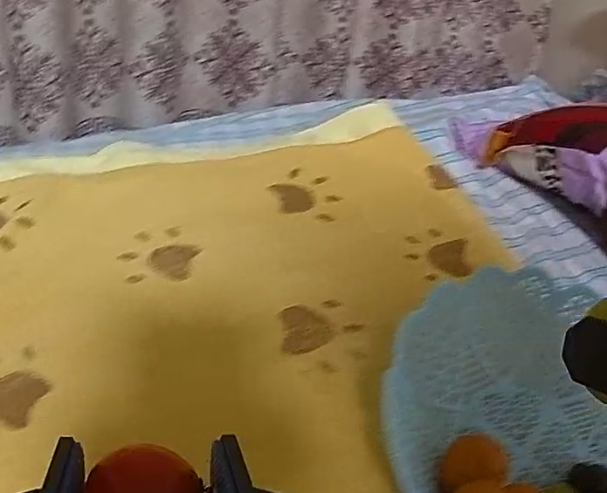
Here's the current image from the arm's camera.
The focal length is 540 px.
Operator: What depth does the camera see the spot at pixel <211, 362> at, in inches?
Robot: Approximately 12.7in.
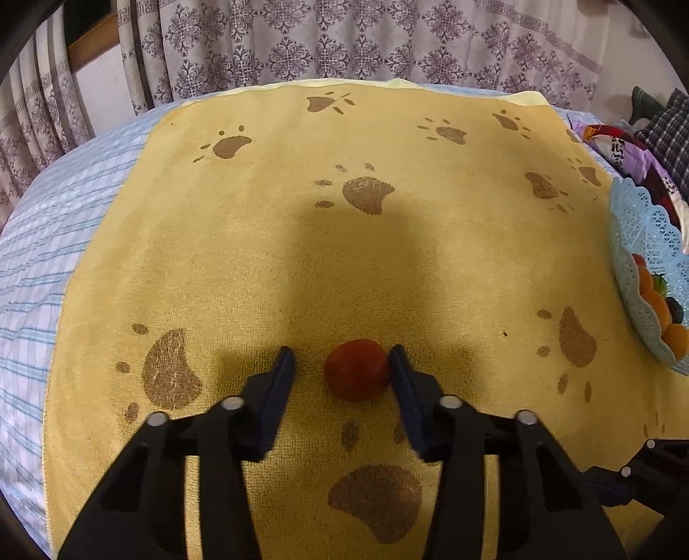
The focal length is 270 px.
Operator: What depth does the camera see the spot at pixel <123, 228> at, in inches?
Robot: Approximately 6.4in.
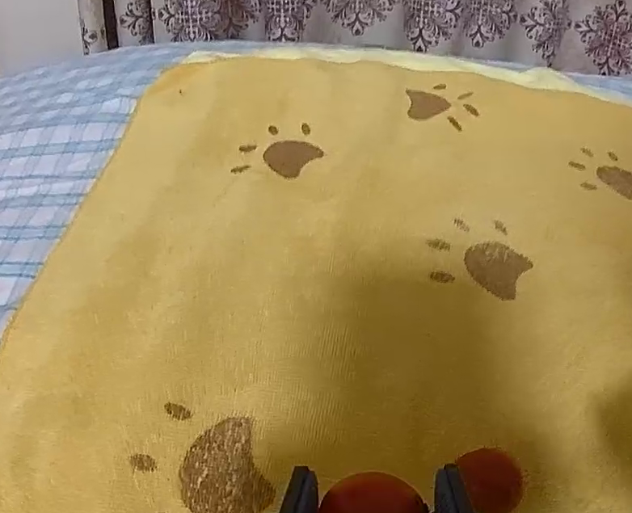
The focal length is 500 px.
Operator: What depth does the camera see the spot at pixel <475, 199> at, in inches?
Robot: Approximately 11.7in.
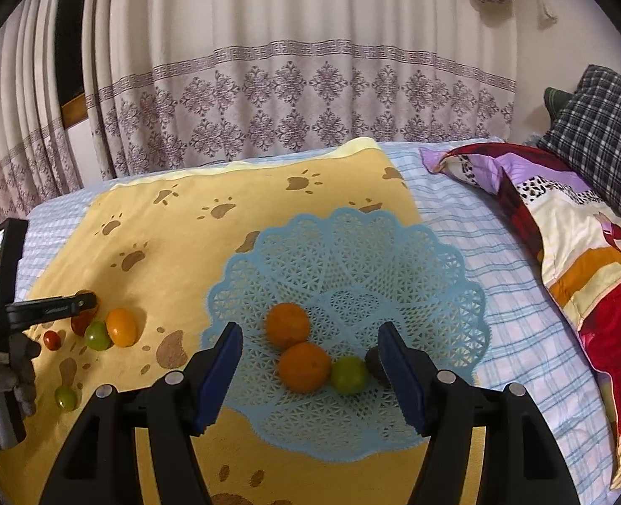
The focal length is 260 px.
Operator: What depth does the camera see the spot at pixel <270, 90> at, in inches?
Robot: Approximately 26.7in.
